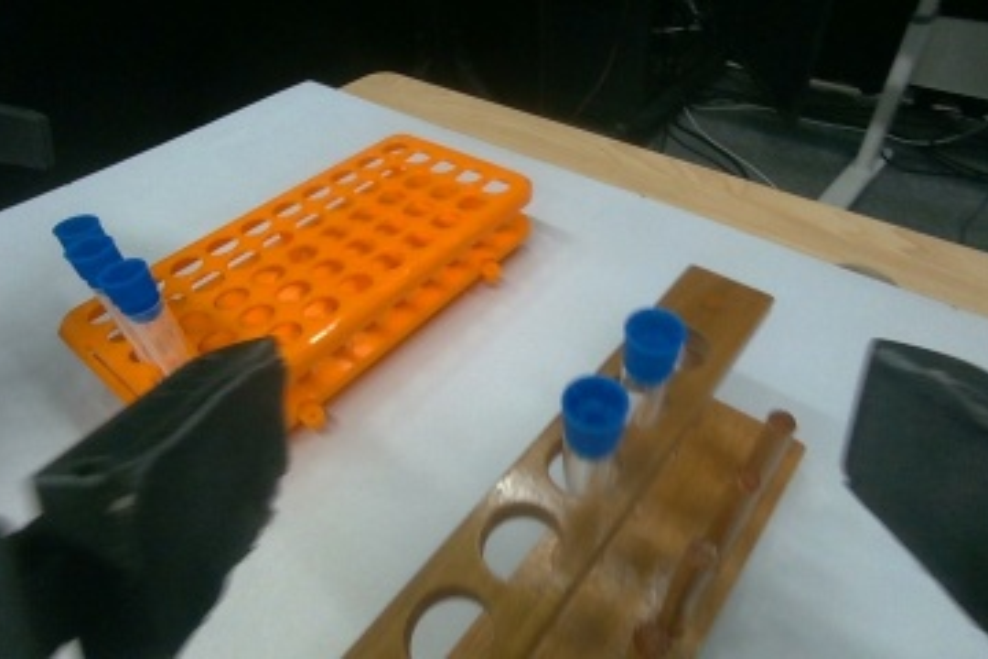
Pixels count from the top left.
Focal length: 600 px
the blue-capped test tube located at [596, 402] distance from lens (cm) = 14.7
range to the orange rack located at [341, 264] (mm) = 319
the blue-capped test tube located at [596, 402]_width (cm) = 1.3
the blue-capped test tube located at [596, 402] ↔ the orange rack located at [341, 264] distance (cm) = 21.0
